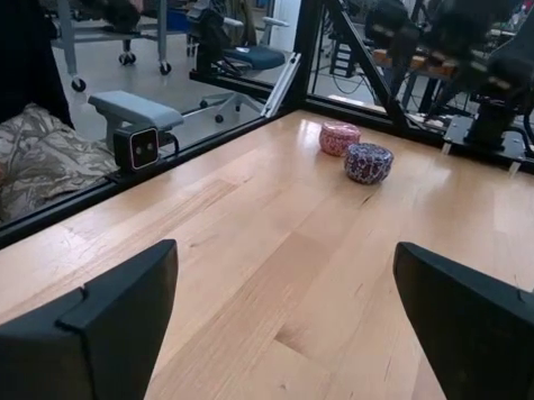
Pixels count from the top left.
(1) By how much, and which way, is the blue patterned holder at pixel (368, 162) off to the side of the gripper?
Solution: Estimate: 13.3 centimetres to the right.
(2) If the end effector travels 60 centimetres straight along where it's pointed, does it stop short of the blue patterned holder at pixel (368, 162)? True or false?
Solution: false
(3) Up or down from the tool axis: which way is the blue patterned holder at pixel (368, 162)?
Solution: The gripper should go down.
